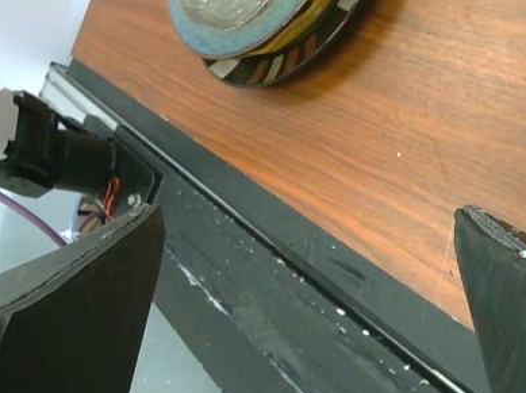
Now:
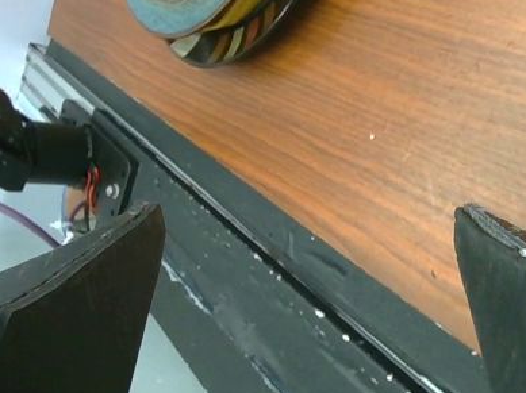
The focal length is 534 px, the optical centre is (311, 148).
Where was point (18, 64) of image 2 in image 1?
[37, 80]
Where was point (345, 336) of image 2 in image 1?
[365, 332]
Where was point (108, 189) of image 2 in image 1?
[130, 199]
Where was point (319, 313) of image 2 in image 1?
[340, 312]
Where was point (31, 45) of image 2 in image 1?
[52, 64]
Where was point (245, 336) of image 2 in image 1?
[264, 336]
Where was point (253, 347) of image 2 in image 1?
[272, 345]
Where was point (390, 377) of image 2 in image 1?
[407, 367]
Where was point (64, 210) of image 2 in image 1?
[77, 217]
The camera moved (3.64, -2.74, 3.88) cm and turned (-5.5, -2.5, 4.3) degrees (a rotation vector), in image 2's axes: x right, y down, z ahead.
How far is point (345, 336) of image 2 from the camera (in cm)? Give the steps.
In image 1: (365, 332)
Lens distortion: small
Without the rotation = (365, 332) rotated by (5.5, 2.5, -4.3) degrees = (398, 272)
Shift in y = 272 − 336 = -64 px
Pixels from centre = 272 − 148 = 124 px
Depth = (focal length × move down − pixels from centre × move ahead) / shift = (534 × (-2.74) − 124 × 3.88) / (-64) = (-1463.16 − 481.12) / (-64) = -1944.28 / (-64) = 30.4 cm
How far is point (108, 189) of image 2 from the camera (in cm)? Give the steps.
In image 1: (130, 199)
Lens distortion: small
Without the rotation = (130, 199) rotated by (5.5, 2.5, -4.3) degrees = (159, 160)
Shift in x = 159 − 108 = 51 px
Pixels from centre = 159 − 311 = -152 px
Depth = (focal length × move right − pixels from centre × move ahead) / shift = (534 × 3.64 − (-152) × 3.88) / 51 = (1943.76 − (-589.76)) / 51 = 2533.52 / 51 = 49.7 cm
